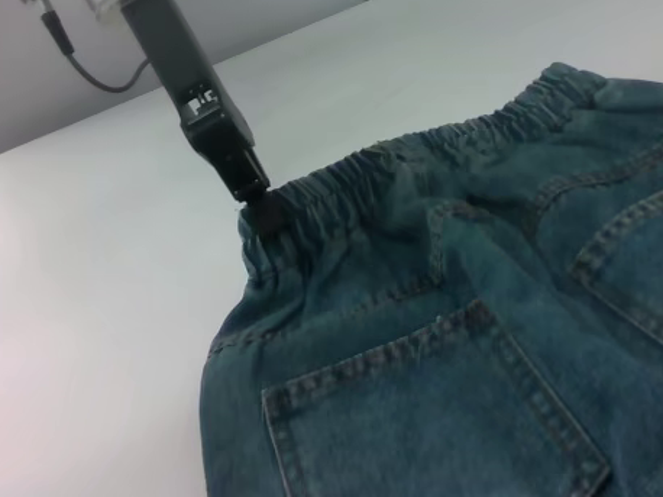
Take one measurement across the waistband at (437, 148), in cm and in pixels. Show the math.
Physical size ≈ 23.3 cm
Edges: (244, 250), (585, 71)
Apparent size = √((585 - 244)² + (250 - 71)²) = 385 px
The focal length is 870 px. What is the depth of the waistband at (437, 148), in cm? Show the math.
Distance = focal length · physical size / apparent size = 870 · 23.3 / 385 = 52.7 cm
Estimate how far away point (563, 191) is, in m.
0.468
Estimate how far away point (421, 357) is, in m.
0.398
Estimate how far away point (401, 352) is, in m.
0.404
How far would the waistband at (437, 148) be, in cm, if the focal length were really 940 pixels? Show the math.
Distance = focal length · physical size / apparent size = 940 · 23.3 / 385 = 56.9 cm
